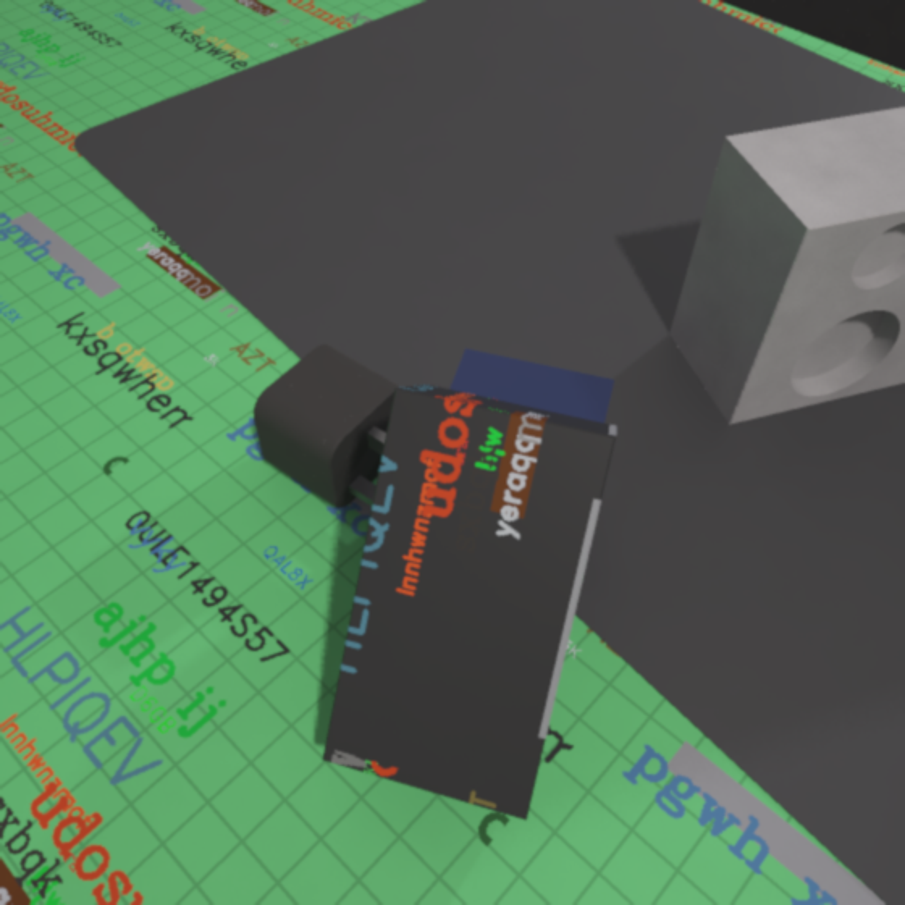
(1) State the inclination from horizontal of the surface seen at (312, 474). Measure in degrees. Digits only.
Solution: 90
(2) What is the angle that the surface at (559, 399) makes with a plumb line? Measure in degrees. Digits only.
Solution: 90
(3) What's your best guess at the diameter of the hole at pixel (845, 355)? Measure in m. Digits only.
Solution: 0.05
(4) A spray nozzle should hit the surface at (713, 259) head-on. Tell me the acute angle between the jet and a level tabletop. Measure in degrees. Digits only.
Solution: 0
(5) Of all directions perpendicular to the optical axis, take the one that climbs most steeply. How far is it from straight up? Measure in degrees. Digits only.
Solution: 51
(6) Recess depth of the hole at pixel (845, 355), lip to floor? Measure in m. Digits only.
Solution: 0.01
